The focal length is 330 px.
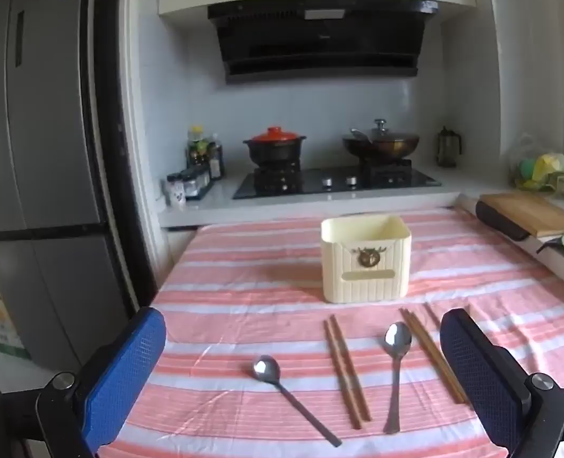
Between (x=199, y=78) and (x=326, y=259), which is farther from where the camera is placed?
(x=199, y=78)

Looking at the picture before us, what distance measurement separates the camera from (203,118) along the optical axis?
146.0 cm

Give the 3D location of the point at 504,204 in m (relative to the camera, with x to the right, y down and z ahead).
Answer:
(0.617, -0.063, 0.762)

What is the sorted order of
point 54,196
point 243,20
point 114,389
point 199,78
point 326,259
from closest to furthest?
point 114,389, point 326,259, point 54,196, point 243,20, point 199,78

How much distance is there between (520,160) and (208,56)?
1396 millimetres

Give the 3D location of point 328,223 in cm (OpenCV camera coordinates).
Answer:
(9.2, -1.1, 64.1)

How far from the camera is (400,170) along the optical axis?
1.176m

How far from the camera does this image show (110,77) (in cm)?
80.7

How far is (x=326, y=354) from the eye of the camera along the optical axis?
46.0cm

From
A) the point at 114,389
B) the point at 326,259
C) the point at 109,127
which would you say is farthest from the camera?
the point at 109,127

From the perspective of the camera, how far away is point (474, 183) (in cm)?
106.5

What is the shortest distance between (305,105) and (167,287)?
108.4 centimetres

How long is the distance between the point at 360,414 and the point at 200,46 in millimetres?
1549

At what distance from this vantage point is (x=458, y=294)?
1.793ft

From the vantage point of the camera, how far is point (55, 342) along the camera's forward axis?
3.959ft

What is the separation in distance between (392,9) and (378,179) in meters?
0.658

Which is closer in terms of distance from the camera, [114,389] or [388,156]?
[114,389]

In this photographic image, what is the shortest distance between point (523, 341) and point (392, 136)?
0.919m

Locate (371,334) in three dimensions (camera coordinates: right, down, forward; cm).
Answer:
(13.9, 16.8, 48.8)

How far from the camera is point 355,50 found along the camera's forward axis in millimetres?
1211

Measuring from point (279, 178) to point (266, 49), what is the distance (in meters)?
0.553

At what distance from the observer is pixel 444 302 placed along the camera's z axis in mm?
535

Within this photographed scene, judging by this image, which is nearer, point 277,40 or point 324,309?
point 324,309
